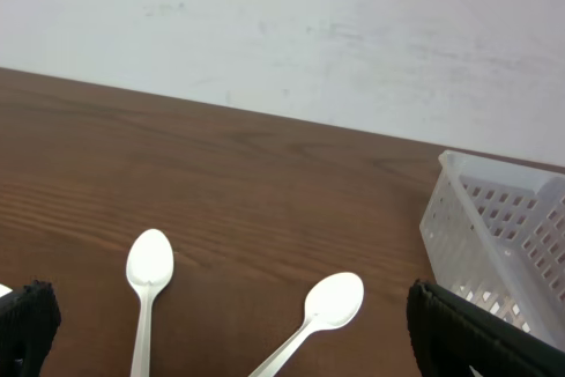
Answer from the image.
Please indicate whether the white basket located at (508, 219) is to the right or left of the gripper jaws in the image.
right

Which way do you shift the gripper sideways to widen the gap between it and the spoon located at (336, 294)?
left

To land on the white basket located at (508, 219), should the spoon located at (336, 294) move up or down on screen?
up

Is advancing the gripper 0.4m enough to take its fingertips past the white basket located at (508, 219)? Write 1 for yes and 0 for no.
1

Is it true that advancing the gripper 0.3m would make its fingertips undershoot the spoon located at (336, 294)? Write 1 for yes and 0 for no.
0

